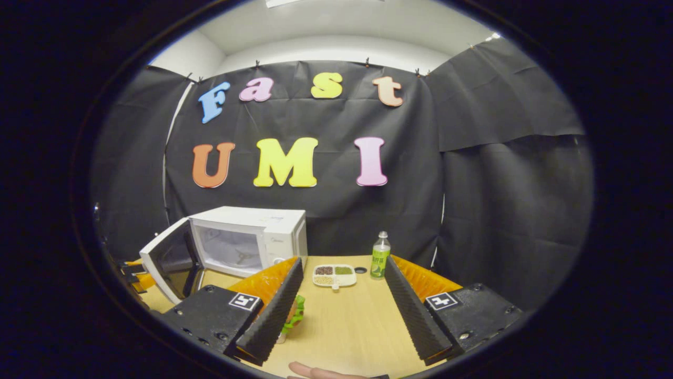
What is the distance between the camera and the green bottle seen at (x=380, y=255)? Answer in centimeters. It's about 52.9 centimeters away.
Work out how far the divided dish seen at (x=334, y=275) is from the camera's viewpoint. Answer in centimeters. I'd estimate 56.7 centimeters.
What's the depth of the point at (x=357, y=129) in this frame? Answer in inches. Roughly 33.6 inches.
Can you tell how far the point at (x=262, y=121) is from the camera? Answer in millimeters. The point at (x=262, y=121) sits about 807 millimeters away.
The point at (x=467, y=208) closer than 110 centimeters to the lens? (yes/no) yes
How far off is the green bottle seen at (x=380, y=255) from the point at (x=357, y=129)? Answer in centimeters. About 71.5 centimeters apart.
